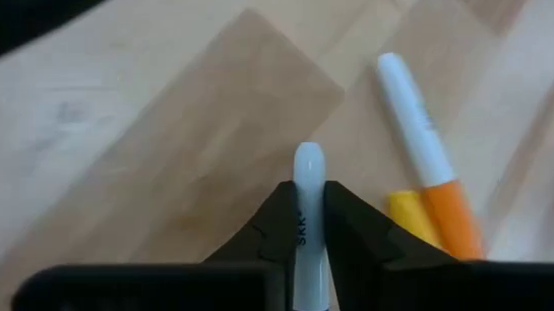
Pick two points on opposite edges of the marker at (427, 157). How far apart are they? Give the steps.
Actual span ≈ 1.2 cm
Endpoints: (413, 164), (445, 151)
Span in the image = √((445 - 413)² + (164 - 151)²) = 35 px
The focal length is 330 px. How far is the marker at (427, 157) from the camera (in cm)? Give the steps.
Depth = focal length · actual span / span in the image = 330 · 1.2 / 35 = 11.3 cm
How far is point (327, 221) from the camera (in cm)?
9.3
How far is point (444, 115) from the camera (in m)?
0.133
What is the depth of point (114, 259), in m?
0.092
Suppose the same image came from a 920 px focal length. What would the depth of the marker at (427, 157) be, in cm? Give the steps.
Depth = focal length · actual span / span in the image = 920 · 1.2 / 35 = 31.5 cm
